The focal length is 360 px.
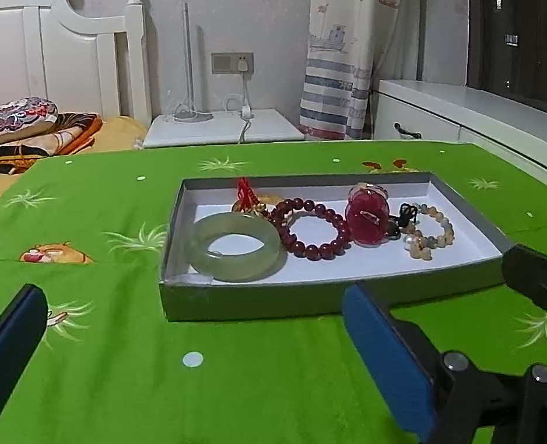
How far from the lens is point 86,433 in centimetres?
14.7

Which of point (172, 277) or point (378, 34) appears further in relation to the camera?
point (378, 34)

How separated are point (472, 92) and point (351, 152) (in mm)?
667

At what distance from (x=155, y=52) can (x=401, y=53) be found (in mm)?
935

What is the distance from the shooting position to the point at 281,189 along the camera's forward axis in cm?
37.5

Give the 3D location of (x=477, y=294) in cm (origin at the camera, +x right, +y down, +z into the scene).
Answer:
(17.3, 6.2, 26.2)

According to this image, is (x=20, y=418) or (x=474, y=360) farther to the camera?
(x=474, y=360)

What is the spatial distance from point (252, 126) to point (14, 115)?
80.5 centimetres

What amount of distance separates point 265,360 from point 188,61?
1292 mm

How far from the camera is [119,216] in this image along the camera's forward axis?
344mm

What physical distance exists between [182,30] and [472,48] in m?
1.106

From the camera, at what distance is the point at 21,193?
1.224 feet

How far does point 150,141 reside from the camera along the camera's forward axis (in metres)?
1.087

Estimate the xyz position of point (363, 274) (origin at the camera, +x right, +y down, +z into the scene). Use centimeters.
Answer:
(7.3, 4.2, 28.3)

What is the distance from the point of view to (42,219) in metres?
0.323

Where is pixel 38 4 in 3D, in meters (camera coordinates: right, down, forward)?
(-0.896, -0.864, 1.006)

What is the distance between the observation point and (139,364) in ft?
0.640

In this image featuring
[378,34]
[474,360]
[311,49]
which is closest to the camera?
[474,360]

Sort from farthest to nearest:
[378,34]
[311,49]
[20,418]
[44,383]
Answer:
1. [311,49]
2. [378,34]
3. [44,383]
4. [20,418]

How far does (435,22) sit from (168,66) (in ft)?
3.380

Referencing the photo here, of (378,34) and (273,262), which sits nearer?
(273,262)

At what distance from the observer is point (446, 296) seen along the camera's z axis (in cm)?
26.0

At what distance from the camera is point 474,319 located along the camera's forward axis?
0.781 feet
